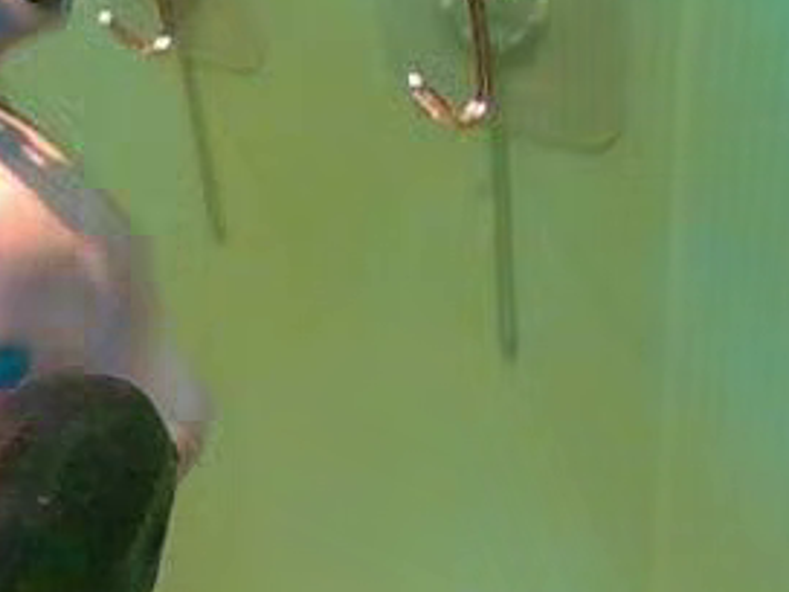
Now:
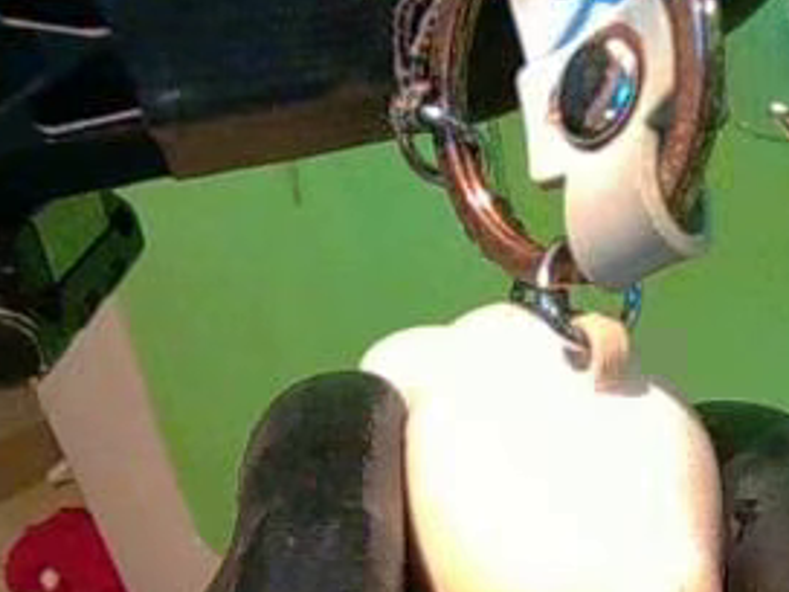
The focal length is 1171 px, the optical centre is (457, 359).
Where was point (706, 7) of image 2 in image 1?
moved
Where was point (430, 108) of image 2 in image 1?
moved
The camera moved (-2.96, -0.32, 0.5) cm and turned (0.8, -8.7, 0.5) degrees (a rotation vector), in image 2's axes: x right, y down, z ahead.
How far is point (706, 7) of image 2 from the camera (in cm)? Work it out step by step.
Same point in image 1: it moved, so can't triangulate
Depth ~ 7.5 cm
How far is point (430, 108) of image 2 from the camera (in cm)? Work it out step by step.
Same point in image 1: it moved, so can't triangulate
Depth ~ 8.8 cm
